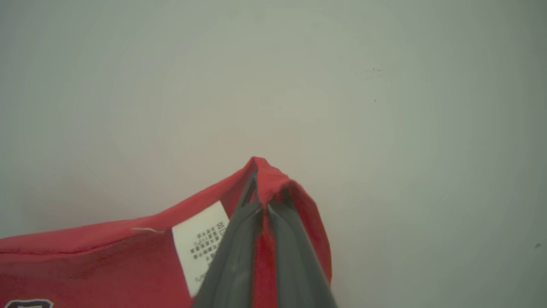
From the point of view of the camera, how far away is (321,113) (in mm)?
232

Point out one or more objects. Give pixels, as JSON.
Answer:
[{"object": "garment", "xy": [107, 261]}, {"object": "white care label", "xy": [201, 243]}]

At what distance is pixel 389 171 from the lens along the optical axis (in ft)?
0.709

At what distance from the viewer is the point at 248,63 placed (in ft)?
0.776

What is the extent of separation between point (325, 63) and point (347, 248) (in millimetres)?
204

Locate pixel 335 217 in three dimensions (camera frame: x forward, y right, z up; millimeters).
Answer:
(230, 66, -51)

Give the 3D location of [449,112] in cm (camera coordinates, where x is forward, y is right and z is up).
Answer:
(20.5, 17.3, 5.8)

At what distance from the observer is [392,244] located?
8.55 inches

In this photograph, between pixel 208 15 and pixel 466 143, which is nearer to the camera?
pixel 466 143

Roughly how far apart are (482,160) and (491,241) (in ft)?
0.255

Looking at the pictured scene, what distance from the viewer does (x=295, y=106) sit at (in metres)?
0.236

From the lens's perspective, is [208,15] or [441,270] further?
[208,15]

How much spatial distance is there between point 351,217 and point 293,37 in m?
0.206

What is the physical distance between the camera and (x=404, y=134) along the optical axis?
0.707ft

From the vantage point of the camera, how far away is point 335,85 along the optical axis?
22.8cm

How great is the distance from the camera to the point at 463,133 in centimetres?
20.0

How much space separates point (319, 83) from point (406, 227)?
0.176 m
